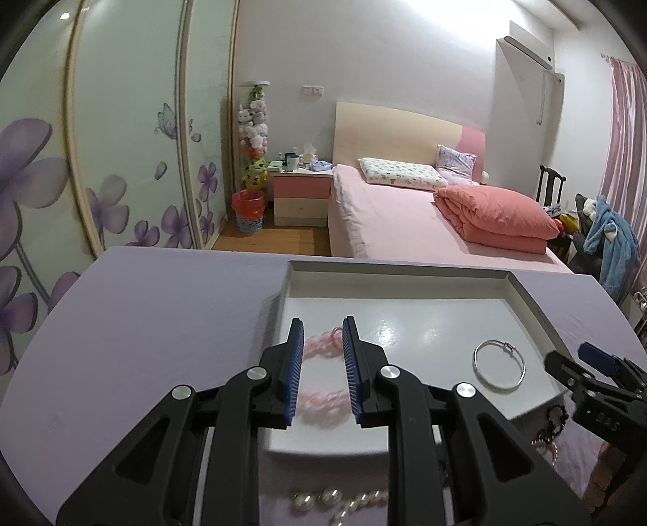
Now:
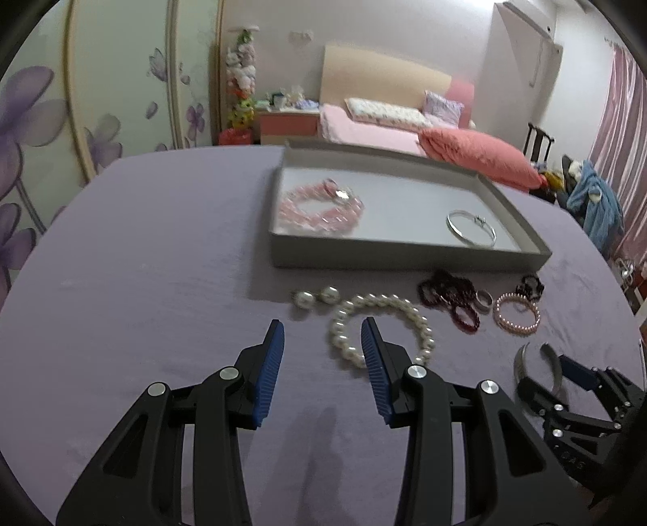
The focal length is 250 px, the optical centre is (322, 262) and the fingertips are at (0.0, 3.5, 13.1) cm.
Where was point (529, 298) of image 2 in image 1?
[551, 438]
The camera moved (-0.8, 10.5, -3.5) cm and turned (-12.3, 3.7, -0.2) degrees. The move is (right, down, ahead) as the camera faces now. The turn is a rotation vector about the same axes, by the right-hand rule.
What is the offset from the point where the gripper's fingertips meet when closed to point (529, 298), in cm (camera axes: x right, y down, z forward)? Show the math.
Same point in image 1: (551, 438)
Lens distortion: too large to triangulate
Estimated depth: about 19.7 cm
Right of the camera: about 22.3 cm
Down from the camera: about 3.9 cm
Offset = (right, down, depth) - fingertips = (22.3, 3.9, 19.7) - (0.0, 3.5, 13.1) = (22.3, 0.4, 6.6) cm
Is that point where the fingertips would close? no
